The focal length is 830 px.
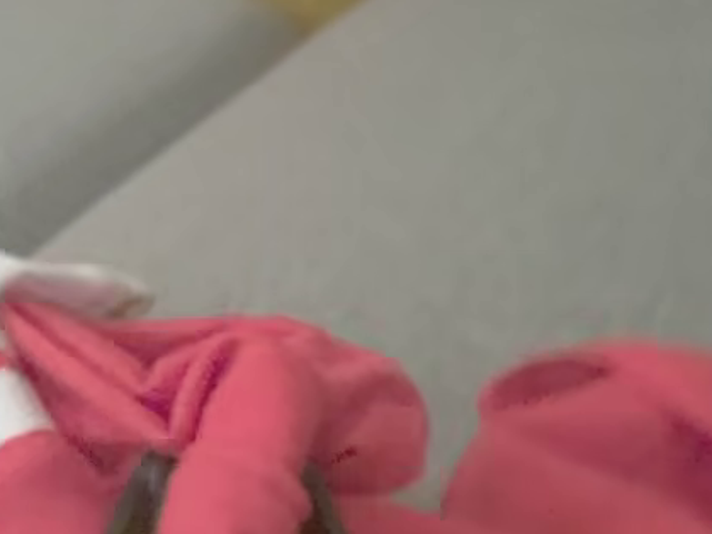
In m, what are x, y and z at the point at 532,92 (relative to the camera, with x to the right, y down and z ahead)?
(0.062, -0.061, 0.328)

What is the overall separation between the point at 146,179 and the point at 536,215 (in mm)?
176

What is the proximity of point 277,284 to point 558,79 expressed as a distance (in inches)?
5.46

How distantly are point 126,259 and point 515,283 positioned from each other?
0.142m

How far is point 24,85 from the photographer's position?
0.523 meters

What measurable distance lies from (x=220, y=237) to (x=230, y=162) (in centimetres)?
6.0

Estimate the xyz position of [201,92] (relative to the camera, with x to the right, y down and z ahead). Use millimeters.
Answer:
(-99, -110, 547)

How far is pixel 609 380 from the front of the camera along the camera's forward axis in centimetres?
15.1

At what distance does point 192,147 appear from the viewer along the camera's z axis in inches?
14.83

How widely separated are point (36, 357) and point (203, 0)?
0.538 metres

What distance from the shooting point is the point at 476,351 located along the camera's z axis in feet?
0.734

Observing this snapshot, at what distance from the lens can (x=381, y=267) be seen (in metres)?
0.260

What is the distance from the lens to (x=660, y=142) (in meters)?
0.287

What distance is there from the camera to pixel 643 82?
319 millimetres

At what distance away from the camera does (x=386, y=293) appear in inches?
9.82

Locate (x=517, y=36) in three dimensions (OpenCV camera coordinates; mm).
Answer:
(64, -92, 372)

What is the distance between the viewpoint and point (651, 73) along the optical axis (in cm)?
32.1

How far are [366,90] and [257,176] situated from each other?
0.068m
